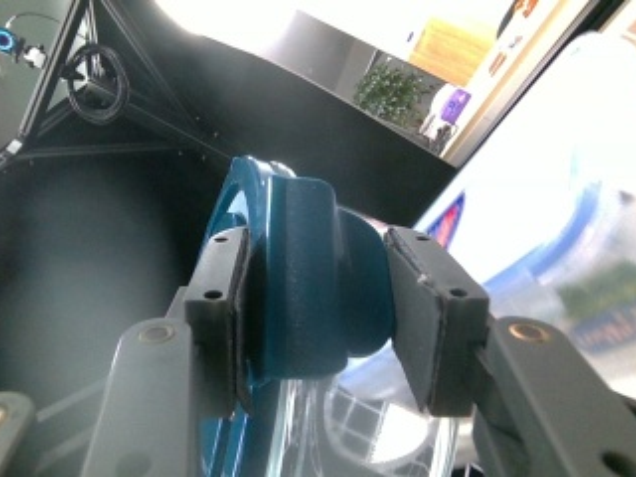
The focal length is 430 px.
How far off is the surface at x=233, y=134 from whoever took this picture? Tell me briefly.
I'd say 1.5 m.
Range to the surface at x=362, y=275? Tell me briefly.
Around 0.1 m.
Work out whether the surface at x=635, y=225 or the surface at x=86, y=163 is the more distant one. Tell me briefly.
The surface at x=86, y=163.
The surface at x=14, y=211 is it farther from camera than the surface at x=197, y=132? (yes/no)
No.
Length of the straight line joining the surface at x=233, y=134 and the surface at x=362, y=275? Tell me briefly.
Just about 1.5 m.
